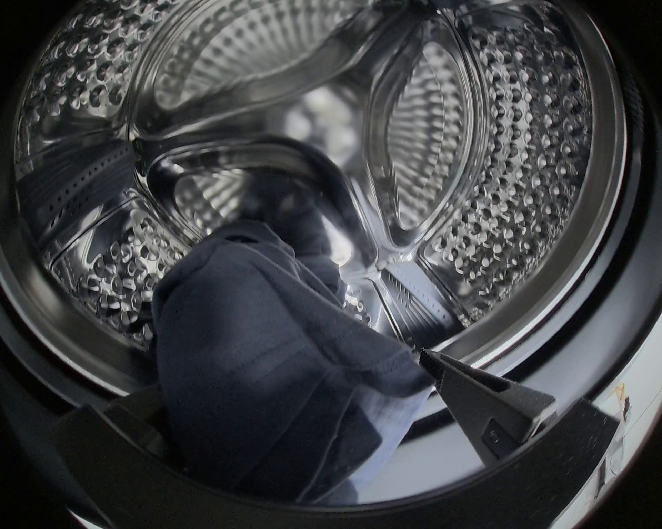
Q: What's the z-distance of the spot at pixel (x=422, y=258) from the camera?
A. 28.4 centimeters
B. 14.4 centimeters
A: A.
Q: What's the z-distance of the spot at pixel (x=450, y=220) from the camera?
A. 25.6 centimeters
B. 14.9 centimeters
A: A.
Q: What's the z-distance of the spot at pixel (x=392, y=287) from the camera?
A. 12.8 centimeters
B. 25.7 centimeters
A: B.
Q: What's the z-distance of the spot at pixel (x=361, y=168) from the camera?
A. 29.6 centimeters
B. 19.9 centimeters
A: B.
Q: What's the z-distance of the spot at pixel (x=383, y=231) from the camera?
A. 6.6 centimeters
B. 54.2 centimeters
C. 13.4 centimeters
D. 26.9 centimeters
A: D.
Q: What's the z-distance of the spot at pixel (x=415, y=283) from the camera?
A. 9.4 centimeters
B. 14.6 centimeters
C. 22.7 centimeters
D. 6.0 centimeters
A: C.
